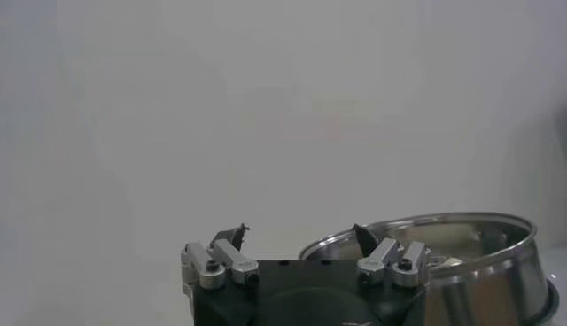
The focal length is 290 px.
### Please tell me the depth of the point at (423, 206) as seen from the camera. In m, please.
Approx. 0.762 m

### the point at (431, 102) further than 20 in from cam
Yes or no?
Yes

